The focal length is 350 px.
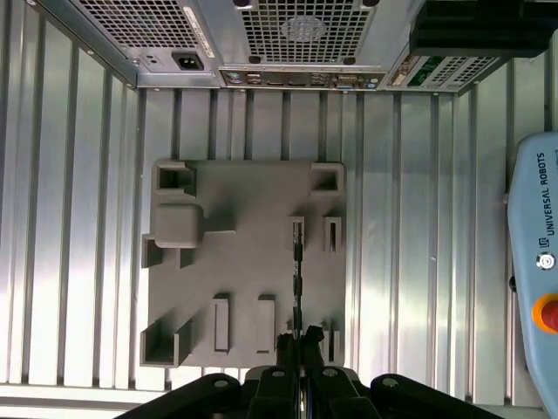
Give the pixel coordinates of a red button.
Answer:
(549, 314)

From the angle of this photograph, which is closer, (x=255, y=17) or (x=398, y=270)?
(x=255, y=17)

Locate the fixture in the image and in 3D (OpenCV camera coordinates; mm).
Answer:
(245, 219), at (-34, 6, 365)

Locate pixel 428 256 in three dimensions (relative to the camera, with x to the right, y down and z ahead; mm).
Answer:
(158, 44, 362)

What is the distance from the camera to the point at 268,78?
339mm

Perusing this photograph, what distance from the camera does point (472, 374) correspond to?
1.179 ft

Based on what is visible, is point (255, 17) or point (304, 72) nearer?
point (255, 17)

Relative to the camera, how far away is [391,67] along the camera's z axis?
0.307 metres

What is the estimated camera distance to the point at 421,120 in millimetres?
365

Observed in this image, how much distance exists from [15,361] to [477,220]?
52.3 centimetres

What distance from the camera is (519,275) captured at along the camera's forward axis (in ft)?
1.094

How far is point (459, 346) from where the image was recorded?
1.179 feet

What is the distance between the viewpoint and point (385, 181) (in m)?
0.366

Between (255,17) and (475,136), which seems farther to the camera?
(475,136)

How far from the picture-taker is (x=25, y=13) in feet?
1.267

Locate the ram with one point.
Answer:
(298,279)

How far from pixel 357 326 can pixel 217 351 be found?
147 mm

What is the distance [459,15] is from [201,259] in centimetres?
30.1

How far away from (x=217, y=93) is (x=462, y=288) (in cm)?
33.3

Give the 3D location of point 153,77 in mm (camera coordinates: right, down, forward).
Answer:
(-133, -146, 366)
